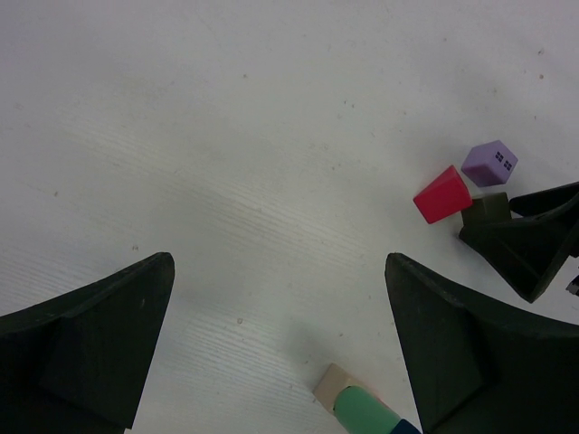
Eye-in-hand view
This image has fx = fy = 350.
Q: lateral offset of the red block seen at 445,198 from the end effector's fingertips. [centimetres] Right 14 cm
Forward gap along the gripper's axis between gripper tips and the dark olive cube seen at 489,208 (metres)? 0.13 m
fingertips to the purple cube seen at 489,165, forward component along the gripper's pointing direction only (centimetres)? 16 cm
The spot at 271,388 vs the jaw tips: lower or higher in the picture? Lower
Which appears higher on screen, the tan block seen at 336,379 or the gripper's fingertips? The gripper's fingertips
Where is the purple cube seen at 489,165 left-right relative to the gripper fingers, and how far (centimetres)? Right 18 cm
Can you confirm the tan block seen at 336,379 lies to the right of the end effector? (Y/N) Y
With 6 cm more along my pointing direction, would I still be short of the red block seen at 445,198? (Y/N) Y
